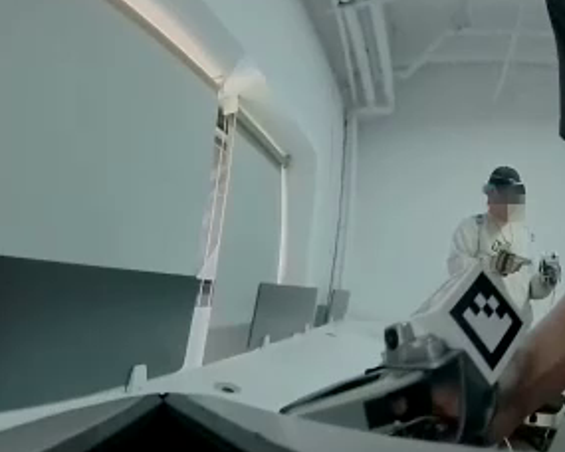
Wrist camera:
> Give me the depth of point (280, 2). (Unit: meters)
1.469 meters
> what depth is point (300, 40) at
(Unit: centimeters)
172.5 centimeters
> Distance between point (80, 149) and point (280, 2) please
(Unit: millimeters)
1436 millimeters
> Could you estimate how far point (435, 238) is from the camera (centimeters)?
272.9 centimeters
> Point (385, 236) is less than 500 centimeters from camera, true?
yep
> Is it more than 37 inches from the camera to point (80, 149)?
nope
